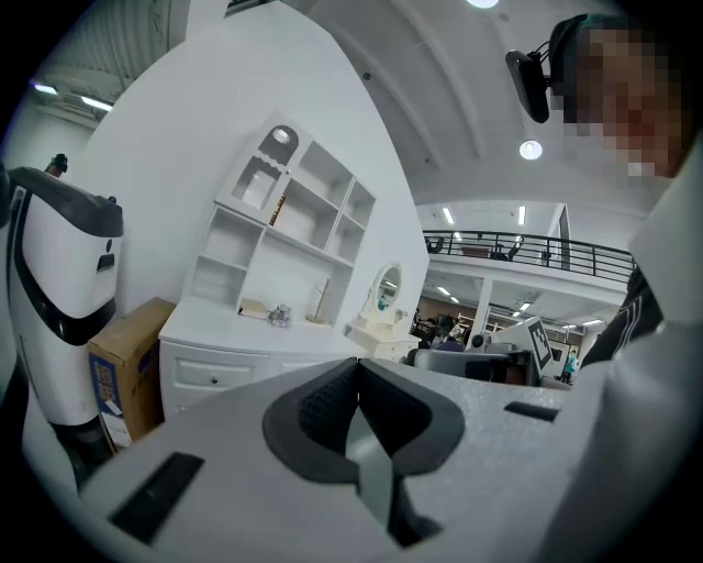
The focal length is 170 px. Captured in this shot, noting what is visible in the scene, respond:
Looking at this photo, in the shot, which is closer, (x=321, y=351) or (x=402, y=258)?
(x=321, y=351)

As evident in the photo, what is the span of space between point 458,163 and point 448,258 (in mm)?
2699

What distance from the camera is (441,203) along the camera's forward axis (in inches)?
180.65

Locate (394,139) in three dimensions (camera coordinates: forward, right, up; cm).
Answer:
(362.3, 111.1, 379.6)

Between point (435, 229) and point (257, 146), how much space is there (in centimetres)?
591.4

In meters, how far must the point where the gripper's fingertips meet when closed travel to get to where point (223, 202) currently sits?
0.921

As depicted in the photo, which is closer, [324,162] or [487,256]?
[324,162]

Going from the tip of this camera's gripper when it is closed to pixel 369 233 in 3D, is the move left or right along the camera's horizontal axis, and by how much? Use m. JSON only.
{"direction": "right", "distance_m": 0.158}

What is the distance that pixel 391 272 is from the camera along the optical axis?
207.3 cm

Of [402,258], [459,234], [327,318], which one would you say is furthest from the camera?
[459,234]

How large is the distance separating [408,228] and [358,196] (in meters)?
1.101

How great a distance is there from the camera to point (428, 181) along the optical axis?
4415 mm

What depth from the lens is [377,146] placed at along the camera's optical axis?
5.105 feet

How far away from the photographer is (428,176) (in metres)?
4.335

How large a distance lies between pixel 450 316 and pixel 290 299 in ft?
19.573

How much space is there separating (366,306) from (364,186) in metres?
1.209

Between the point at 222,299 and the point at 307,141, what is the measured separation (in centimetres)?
112.7

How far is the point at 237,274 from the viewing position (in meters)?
0.944

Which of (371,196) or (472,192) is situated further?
(472,192)

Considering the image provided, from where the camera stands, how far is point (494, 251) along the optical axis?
352.6cm

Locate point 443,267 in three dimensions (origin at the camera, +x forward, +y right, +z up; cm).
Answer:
(435.6, 253.5, 32.4)

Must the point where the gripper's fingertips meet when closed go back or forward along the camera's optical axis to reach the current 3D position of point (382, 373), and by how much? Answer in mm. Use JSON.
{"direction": "back", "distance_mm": 27}

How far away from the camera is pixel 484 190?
3646 millimetres

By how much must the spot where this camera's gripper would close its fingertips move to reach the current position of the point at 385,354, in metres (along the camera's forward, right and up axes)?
(1.353, 0.285, -0.658)

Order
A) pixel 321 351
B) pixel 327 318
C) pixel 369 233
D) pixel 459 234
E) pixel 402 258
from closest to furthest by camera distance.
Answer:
1. pixel 321 351
2. pixel 327 318
3. pixel 369 233
4. pixel 402 258
5. pixel 459 234

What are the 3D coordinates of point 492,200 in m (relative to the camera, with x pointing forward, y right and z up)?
(3.792, 4.127, 2.338)

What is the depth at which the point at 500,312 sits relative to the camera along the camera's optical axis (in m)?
4.006
